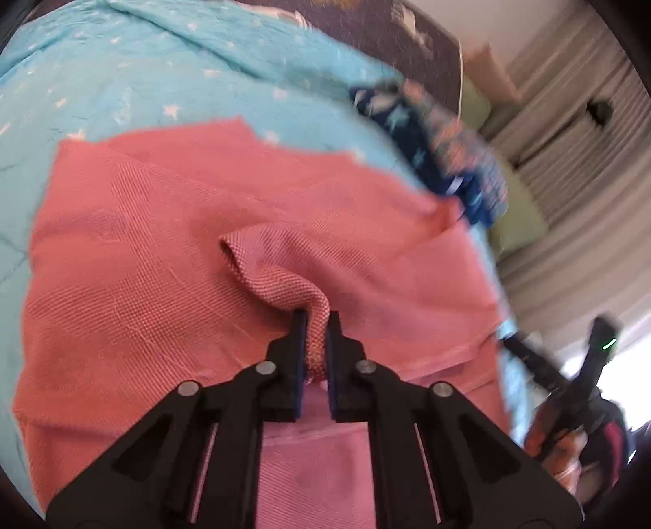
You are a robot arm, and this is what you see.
1. Which is nearer in depth, the spot at [330, 60] or the pink knit garment near [163, 244]?
the pink knit garment near [163, 244]
2. depth from camera for the spot at [331, 200]
approx. 17.4 centimeters
3. Estimate how far the pink knit garment near [163, 244] lies from the spot at [286, 171] in the physical scene.
approx. 9.6 centimeters
4. Depth of the spot at [278, 204] from the viewer?
approx. 14.9 centimeters
5. hey which is further back, the spot at [377, 152] or the spot at [286, 171]
the spot at [377, 152]
6. Estimate how far from the lens the spot at [375, 371] is.
approx. 7.6 centimeters
7. Range to the spot at [146, 328]?
approx. 8.7 centimeters
